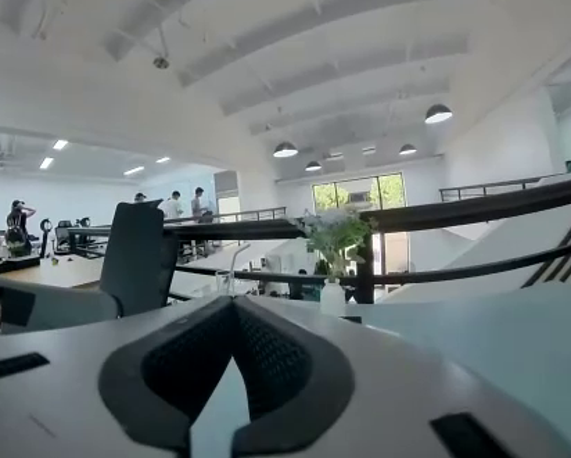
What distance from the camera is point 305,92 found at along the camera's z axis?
13.608ft

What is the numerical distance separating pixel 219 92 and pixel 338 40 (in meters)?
2.666

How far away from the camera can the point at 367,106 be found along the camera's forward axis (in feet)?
15.015

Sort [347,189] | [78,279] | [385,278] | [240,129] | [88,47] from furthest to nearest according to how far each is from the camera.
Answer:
[347,189]
[240,129]
[88,47]
[78,279]
[385,278]

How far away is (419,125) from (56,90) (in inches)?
326.54

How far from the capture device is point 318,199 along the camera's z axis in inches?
273.83

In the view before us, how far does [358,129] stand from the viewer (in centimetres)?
567.7

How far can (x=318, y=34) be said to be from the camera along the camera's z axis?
99.61 inches

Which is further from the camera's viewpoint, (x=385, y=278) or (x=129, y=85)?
(x=129, y=85)

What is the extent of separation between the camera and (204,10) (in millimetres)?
1688

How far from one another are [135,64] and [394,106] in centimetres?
584.6

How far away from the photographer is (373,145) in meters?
6.056

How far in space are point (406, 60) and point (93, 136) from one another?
18.656ft

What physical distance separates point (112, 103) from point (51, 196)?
378.4 cm

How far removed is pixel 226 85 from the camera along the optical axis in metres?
3.603

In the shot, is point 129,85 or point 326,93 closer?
point 129,85

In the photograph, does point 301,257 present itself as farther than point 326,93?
Yes

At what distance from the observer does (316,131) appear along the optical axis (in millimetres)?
5828

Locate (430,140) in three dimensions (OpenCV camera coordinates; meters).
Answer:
(4.504, -2.431, 5.609)

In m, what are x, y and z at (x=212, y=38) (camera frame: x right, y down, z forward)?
(-0.988, -2.916, 2.262)

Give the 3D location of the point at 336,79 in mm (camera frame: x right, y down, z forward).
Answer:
(1191, -3012, 3726)

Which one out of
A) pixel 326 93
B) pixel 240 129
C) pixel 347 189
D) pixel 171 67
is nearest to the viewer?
pixel 171 67

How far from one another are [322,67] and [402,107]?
2641 millimetres
